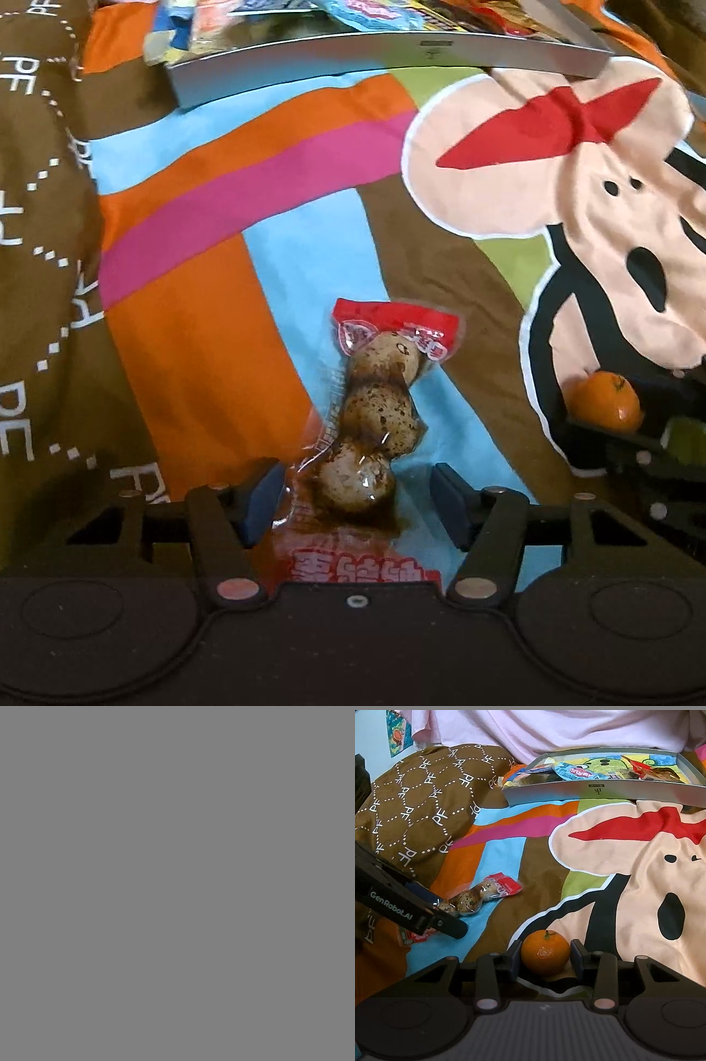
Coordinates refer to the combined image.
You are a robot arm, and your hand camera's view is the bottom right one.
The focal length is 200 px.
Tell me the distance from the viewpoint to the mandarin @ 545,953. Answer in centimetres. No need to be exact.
That's 12 cm.
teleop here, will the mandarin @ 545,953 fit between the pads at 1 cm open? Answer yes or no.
no
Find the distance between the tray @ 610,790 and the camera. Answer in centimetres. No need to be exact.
The depth is 25 cm.
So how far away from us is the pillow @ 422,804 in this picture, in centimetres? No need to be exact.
I'd say 31 cm.
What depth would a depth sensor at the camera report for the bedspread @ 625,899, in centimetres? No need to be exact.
18 cm or so.
